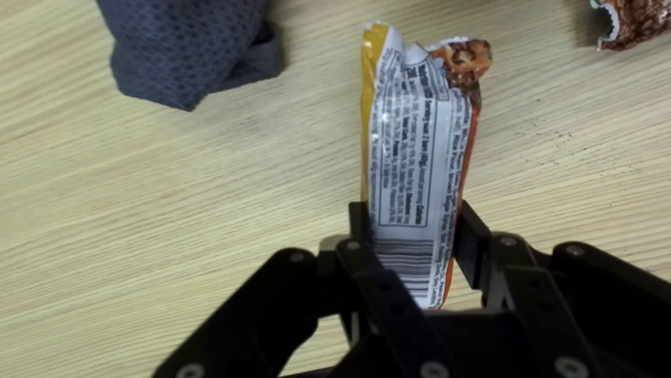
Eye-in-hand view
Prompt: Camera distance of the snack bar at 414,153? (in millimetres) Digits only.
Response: 140

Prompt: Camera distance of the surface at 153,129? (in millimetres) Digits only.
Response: 273

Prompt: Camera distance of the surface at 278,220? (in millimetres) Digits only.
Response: 292

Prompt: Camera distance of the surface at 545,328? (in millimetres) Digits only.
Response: 79

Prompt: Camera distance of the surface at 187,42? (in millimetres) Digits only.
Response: 184

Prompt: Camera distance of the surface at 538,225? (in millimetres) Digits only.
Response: 271

